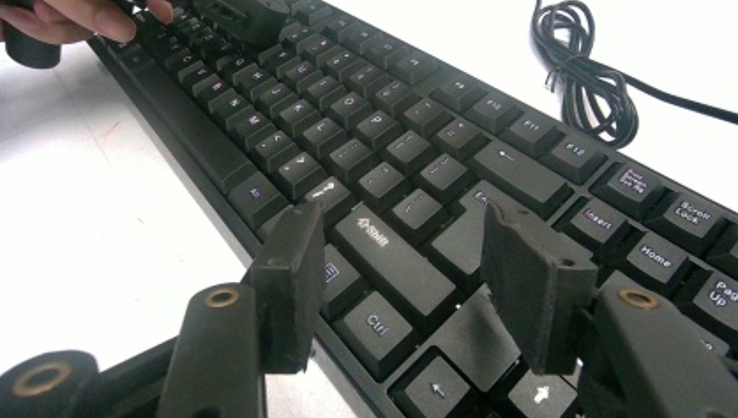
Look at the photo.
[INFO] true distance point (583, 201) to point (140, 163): 203 mm
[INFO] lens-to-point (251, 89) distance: 189 mm
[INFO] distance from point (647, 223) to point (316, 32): 186 mm
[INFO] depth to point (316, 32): 218 mm
